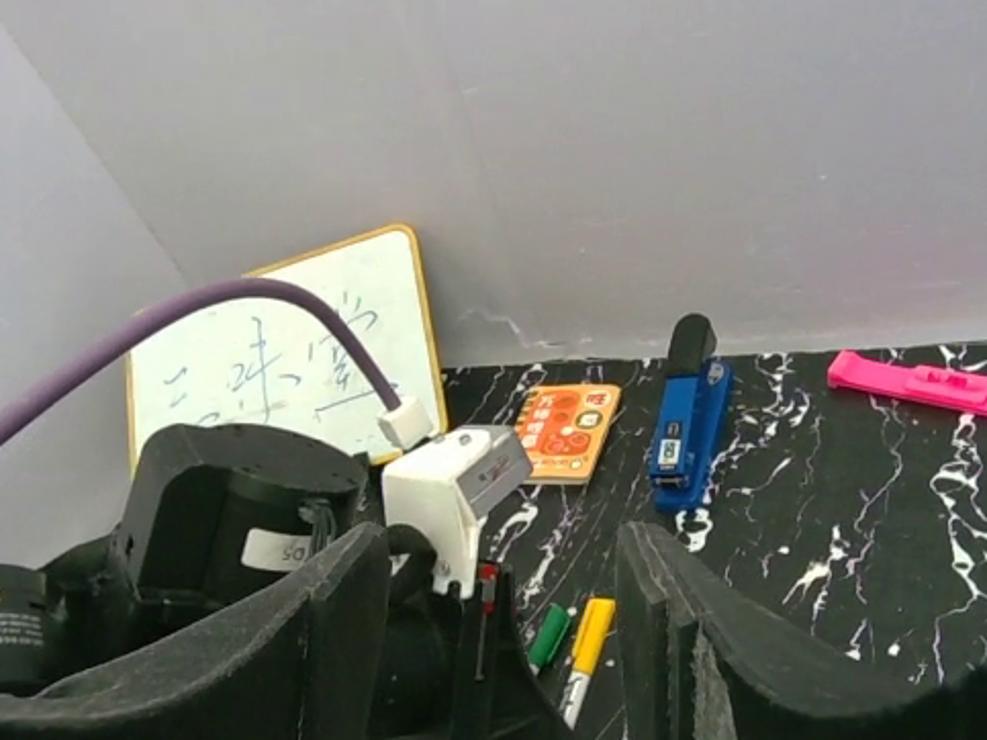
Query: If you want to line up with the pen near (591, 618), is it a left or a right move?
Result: right
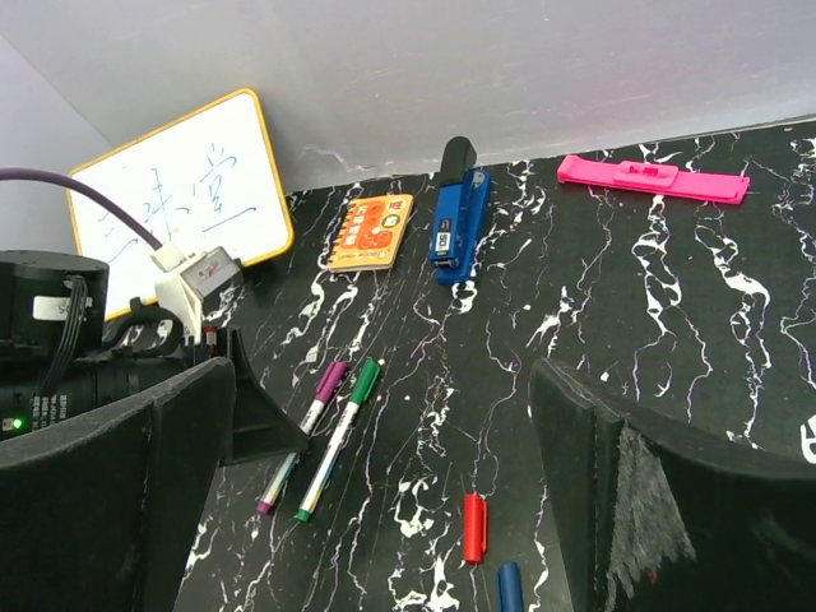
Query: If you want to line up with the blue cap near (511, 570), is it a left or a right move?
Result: right
